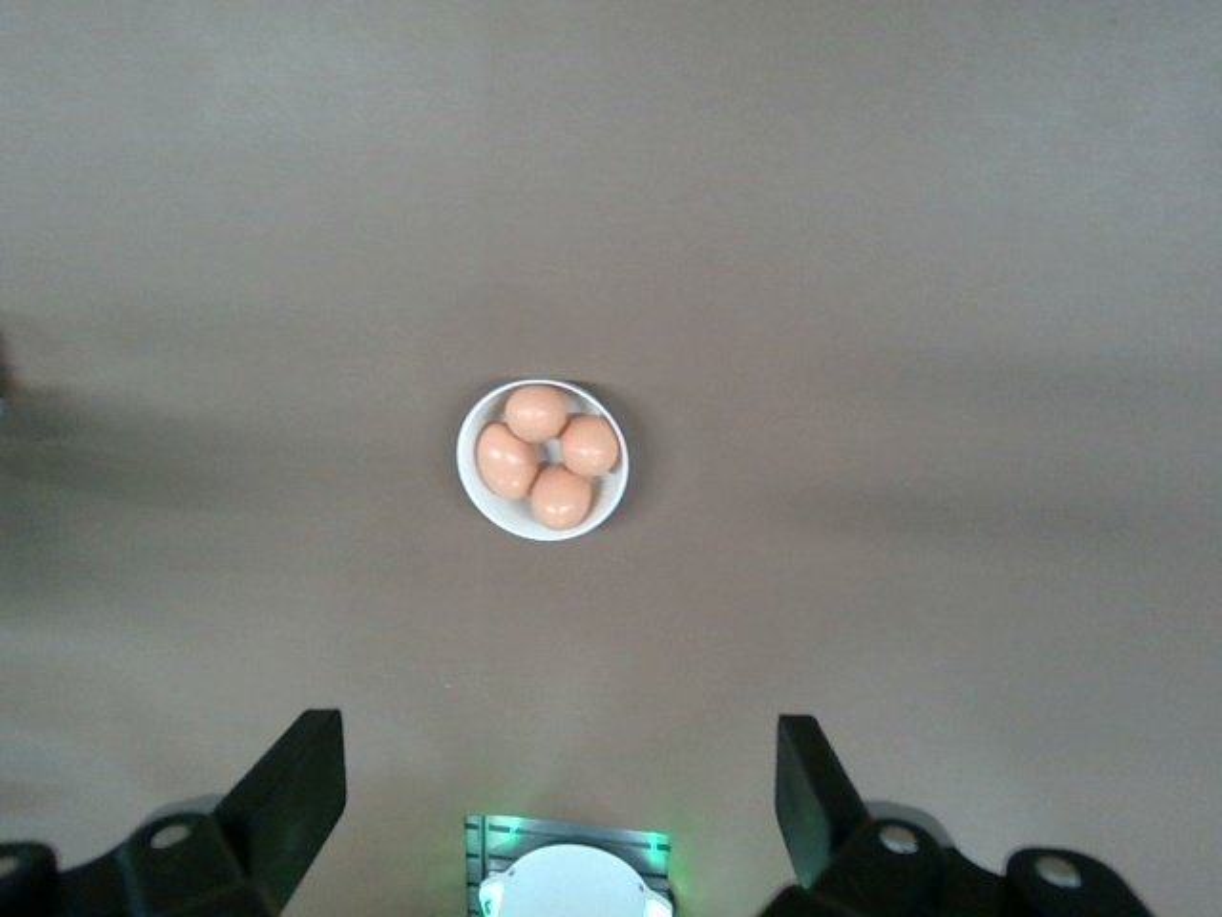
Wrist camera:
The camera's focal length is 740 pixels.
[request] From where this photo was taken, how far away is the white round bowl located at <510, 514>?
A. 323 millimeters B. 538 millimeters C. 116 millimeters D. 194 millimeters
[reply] B
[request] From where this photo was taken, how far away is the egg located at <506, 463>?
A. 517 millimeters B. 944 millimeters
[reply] A
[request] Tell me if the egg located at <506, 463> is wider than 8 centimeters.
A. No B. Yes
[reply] A
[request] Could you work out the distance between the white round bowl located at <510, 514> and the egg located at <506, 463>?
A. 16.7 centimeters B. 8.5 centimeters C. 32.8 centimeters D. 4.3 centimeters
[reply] D
